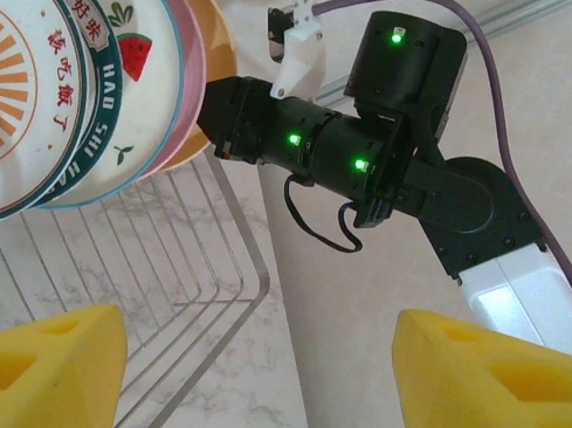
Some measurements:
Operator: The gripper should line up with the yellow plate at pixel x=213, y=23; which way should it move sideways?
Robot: Left
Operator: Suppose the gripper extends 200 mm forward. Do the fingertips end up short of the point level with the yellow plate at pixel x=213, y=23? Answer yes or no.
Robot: Yes
